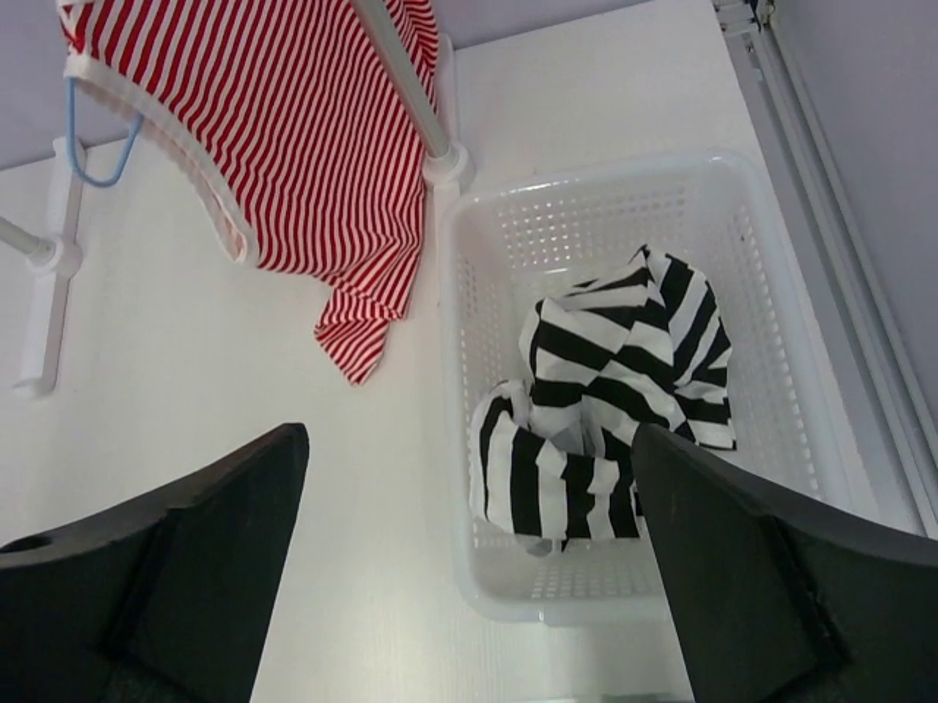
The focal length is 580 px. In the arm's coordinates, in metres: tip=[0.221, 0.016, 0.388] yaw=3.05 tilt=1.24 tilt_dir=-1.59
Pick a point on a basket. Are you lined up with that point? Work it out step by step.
Basket: at (516, 245)
Going straight down, the gripper lands at: (562, 521)
Error right in the image ~ -0.031 m
Error up in the image ~ 0.258 m
Image right, in the arm's axes = (cos(yaw), sin(yaw)) = (cos(3.05), sin(3.05)) = (-0.996, 0.091)
Image up, in the arm's axes = (-sin(yaw), cos(yaw)) = (-0.091, -0.996)
Move = error right * image right + error up * image up = -0.031 * (-0.996, 0.091) + 0.258 * (-0.091, -0.996) = (0.007, -0.260) m
New position = tip + move = (0.221, 0.016) + (0.007, -0.260) = (0.228, -0.244) m
Distance to move = sqrt(0.007**2 + (-0.260)**2) = 0.260 m
Lined up (within 0.02 m)? 0.260 >= 0.02, so no
